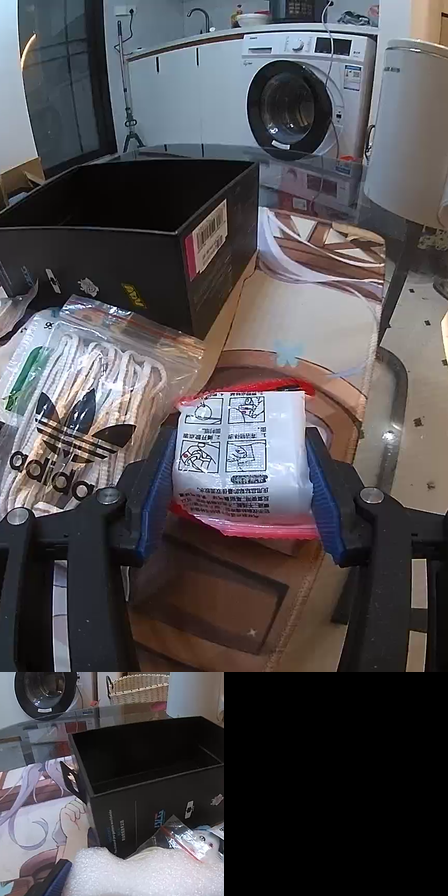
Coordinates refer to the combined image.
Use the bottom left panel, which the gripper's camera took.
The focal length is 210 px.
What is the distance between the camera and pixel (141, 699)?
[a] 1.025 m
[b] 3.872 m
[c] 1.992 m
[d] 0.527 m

[a]

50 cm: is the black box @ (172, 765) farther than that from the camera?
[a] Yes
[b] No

[b]

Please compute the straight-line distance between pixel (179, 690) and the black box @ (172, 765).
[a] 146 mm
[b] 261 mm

[b]

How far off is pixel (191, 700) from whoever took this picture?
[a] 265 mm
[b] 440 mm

[b]

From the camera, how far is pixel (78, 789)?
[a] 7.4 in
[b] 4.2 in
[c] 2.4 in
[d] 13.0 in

[a]

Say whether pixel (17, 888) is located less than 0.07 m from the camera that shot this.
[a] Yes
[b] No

[b]

